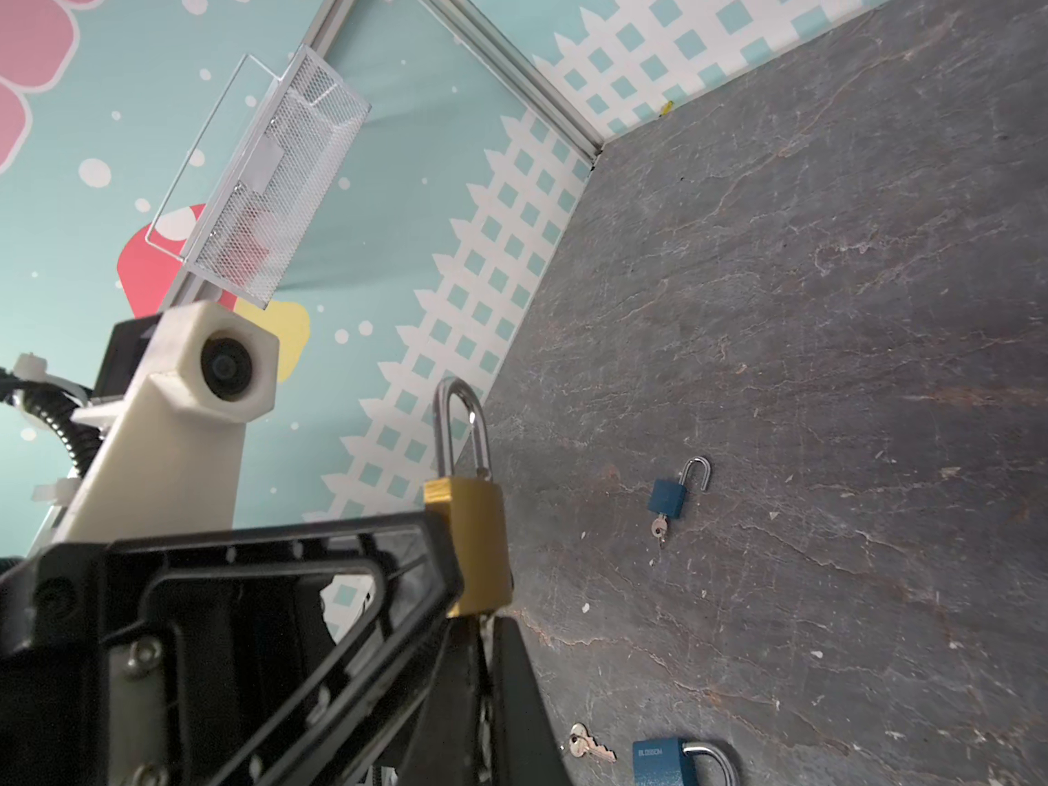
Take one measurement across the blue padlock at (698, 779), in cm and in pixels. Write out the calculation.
True size: about 6.0 cm
Edges: (634, 779), (738, 779)
Size in pixels = 738 - 634 = 104 px
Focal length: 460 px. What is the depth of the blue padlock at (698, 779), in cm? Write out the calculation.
Depth = focal length * true size / size in pixels = 460 * 6.0 / 104 = 26.5 cm
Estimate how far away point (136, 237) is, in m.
0.572
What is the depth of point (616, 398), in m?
0.469
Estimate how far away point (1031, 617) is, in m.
0.198
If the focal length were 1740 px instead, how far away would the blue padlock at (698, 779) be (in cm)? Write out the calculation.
Depth = focal length * true size / size in pixels = 1740 * 6.0 / 104 = 100.4 cm
